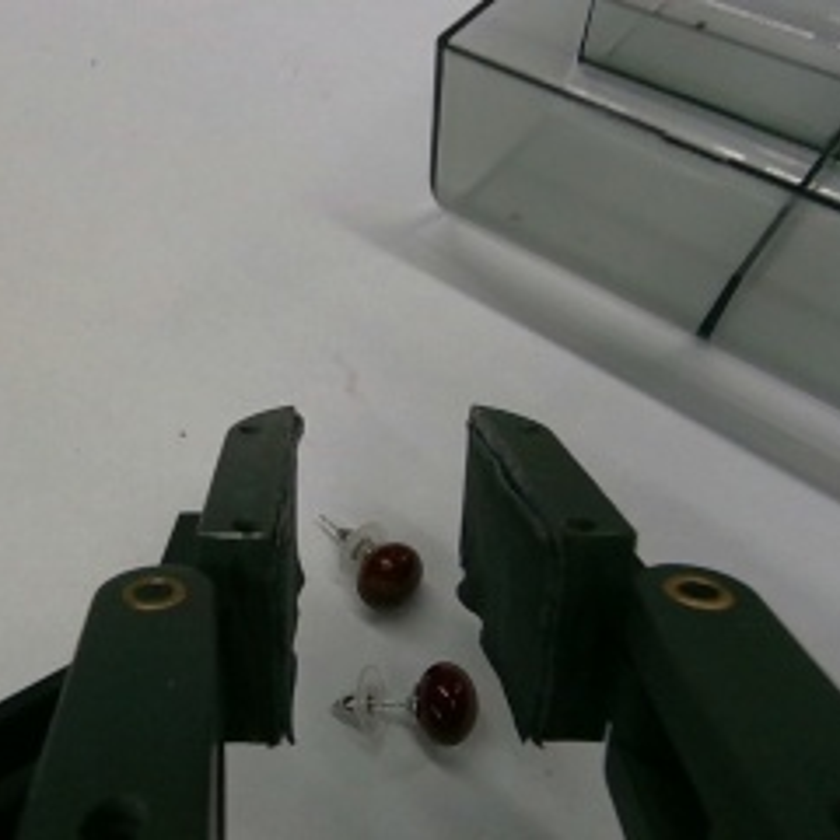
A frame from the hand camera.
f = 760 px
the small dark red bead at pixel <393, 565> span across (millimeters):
11
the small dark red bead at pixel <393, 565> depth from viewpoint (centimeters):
12.1
